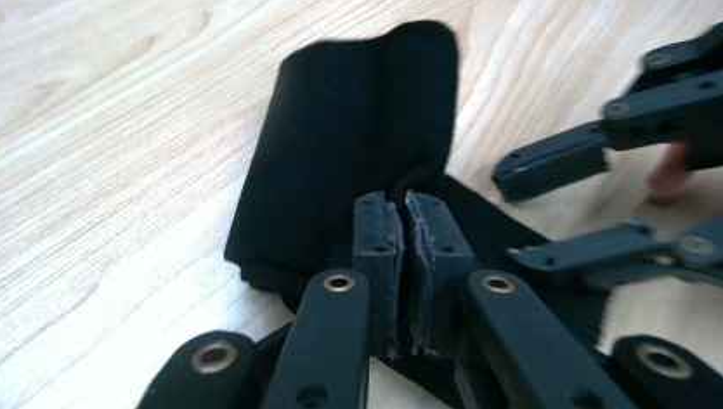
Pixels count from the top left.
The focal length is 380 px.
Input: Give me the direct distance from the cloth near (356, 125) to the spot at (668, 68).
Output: About 0.116 metres
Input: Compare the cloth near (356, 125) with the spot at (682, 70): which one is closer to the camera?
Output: The cloth near (356, 125)
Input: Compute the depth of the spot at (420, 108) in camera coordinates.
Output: About 0.099 metres
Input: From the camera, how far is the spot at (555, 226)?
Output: About 0.156 metres
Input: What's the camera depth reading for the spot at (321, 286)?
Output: About 0.068 metres
